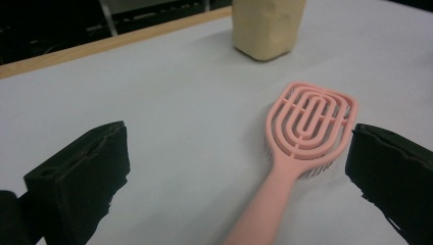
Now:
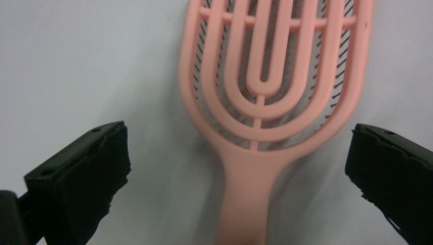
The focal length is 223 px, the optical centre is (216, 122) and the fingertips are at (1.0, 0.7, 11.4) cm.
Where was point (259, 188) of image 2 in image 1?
[290, 174]
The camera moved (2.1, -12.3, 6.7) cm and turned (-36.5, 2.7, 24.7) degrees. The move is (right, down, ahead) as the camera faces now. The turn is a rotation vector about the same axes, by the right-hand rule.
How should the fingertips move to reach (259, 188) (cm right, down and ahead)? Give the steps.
In image 1: (290, 174)
Lens distortion: small
Without the rotation = (290, 174) rotated by (36.5, -2.7, -24.7) degrees = (269, -8)
Parallax in y = -8 − 188 = -196 px
Pixels from centre = -8 − 122 = -130 px
Depth = (focal length × move down − pixels from centre × move ahead) / parallax = (223 × (-12.3) − (-130) × 6.7) / (-196) = (-2742.9 − (-871)) / (-196) = -1871.9 / (-196) = 9.6 cm
Right of the camera = (x − centre x) × depth / focal length = (259 − 216) × 9.6 / 223 = 1.9 cm
Down from the camera = (y − centre y) × depth / focal length = (188 − 122) × 9.6 / 223 = 2.8 cm
From the fingertips = (right, down, depth) − fingertips = (1.9, 2.8, 9.6) − (1.0, 0.7, 11.4) = (0.9, 2.1, -1.8) cm
Between the fingers? maybe
